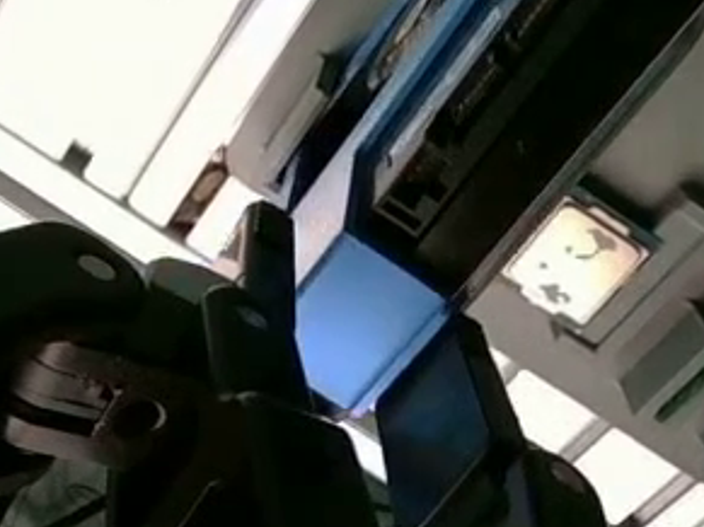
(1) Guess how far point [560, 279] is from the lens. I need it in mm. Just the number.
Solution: 302
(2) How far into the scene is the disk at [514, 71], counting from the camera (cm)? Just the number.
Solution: 14.0
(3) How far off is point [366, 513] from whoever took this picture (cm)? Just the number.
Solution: 8.7
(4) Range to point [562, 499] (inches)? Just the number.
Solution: 4.7
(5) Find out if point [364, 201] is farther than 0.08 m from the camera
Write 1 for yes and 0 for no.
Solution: 1
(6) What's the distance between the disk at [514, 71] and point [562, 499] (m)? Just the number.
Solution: 0.060
